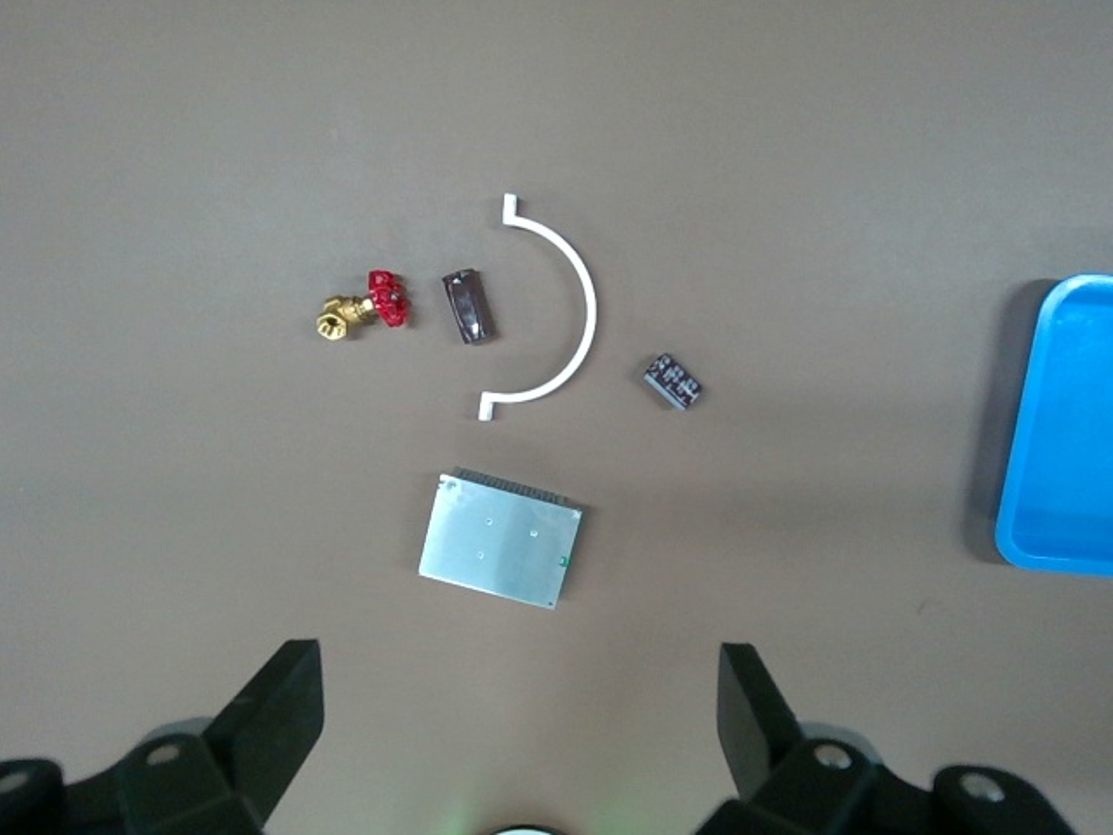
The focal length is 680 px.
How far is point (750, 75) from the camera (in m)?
0.572
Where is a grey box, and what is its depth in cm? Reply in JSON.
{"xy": [499, 538], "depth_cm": 61.0}
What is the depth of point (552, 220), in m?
0.597
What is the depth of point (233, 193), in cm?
60.1
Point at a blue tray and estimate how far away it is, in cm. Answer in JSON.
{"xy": [1056, 500], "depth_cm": 62.3}
